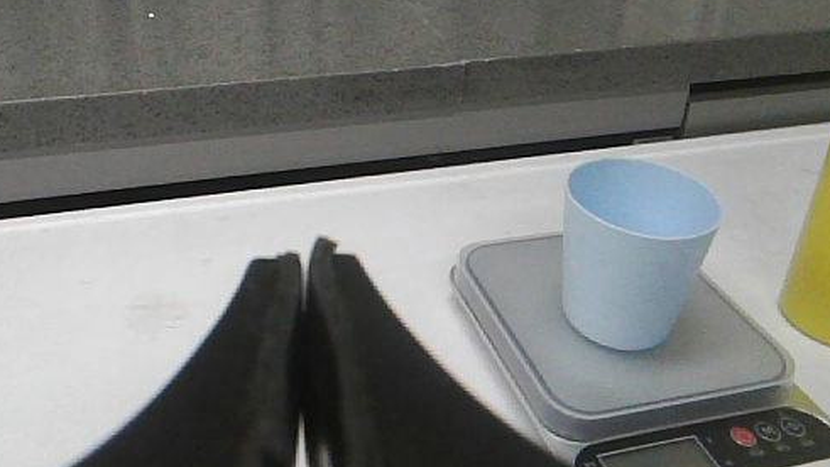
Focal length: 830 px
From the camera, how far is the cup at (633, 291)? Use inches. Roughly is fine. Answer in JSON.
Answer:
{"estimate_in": 17}
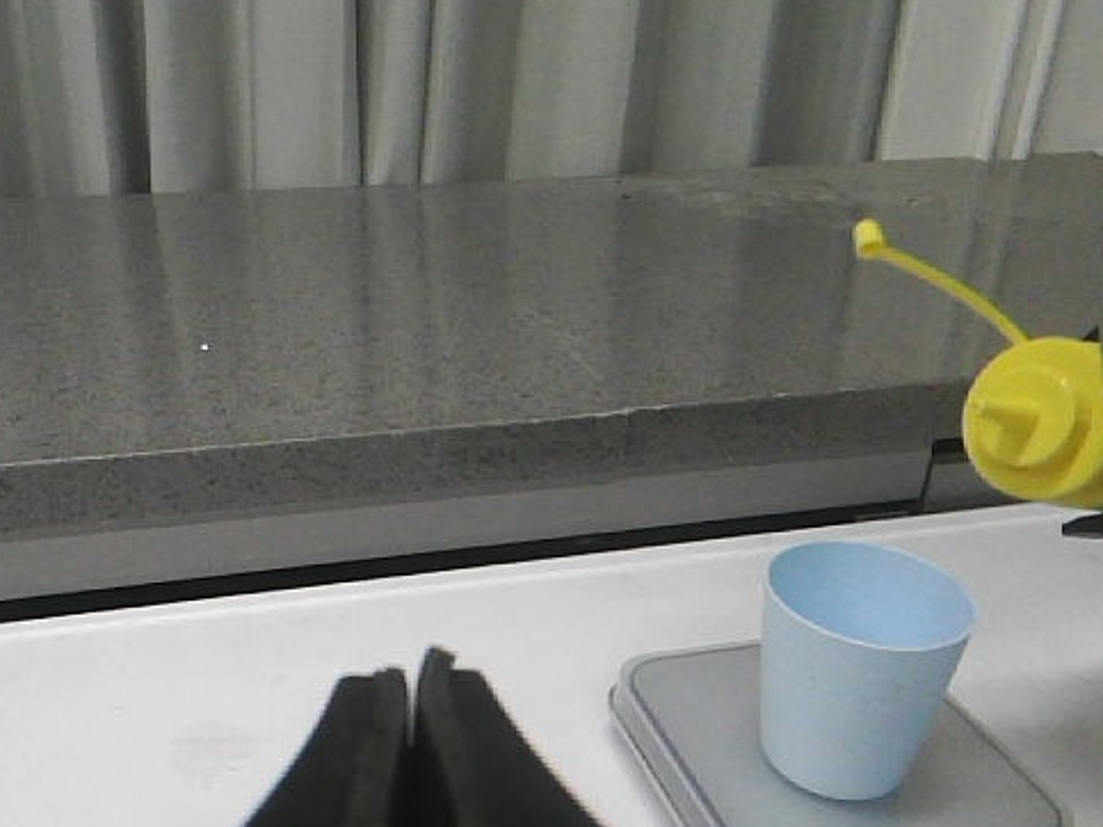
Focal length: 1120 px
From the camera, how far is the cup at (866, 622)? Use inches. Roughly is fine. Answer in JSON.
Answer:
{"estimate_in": 18}
